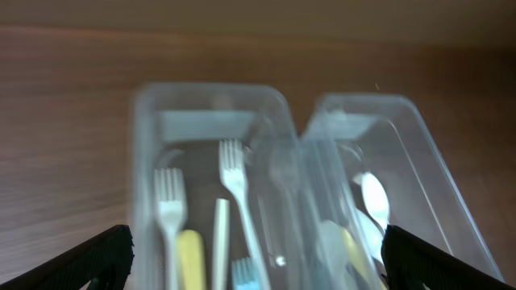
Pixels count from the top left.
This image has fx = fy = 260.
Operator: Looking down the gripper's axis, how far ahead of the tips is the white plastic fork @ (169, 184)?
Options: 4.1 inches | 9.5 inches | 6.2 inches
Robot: 6.2 inches
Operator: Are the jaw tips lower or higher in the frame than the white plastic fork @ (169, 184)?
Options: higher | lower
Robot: lower
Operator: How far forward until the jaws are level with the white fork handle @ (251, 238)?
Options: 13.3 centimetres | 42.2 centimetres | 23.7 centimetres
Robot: 13.3 centimetres
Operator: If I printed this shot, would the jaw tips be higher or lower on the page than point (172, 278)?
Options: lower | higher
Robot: higher
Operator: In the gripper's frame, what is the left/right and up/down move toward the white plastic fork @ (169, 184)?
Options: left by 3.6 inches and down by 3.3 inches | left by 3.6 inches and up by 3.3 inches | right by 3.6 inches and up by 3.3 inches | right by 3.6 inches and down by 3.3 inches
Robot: left by 3.6 inches and down by 3.3 inches
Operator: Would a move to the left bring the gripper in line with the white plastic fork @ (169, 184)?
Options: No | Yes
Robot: Yes
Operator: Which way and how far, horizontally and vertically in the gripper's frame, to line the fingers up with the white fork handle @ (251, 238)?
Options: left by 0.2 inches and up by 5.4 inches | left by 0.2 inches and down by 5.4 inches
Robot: left by 0.2 inches and down by 5.4 inches
